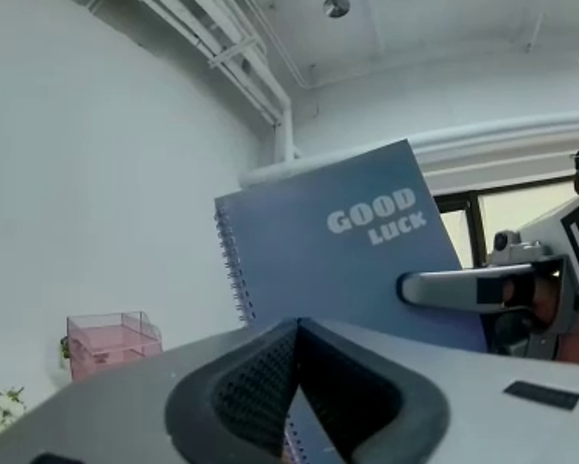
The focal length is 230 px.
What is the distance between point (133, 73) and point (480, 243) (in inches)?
105.50

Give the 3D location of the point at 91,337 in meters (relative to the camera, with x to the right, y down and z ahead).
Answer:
(-0.779, 0.438, 0.745)

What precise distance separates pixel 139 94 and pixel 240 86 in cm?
71.7

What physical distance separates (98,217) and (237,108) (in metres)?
1.399

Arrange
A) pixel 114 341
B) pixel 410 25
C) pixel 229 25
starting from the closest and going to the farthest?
1. pixel 114 341
2. pixel 229 25
3. pixel 410 25

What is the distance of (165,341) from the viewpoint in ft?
3.859

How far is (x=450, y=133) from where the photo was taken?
4.247ft

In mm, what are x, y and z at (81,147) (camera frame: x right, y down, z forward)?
(-925, -349, 798)

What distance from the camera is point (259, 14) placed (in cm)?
124.8

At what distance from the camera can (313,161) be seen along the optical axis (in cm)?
159.4

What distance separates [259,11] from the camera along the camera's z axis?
123.5 cm

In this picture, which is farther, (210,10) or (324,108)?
(324,108)

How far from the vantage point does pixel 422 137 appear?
4.498ft

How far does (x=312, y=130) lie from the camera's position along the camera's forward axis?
1873mm

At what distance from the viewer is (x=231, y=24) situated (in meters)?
1.043

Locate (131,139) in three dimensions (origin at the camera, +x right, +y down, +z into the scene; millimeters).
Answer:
(-819, -459, 1020)

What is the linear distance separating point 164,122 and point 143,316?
3.546ft

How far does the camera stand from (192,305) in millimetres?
1377

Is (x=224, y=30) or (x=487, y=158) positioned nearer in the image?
(x=224, y=30)

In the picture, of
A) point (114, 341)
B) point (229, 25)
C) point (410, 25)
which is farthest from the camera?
point (410, 25)

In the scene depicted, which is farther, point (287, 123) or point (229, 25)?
point (287, 123)

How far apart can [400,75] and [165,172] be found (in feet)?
6.441

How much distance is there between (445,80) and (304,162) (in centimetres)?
138.7
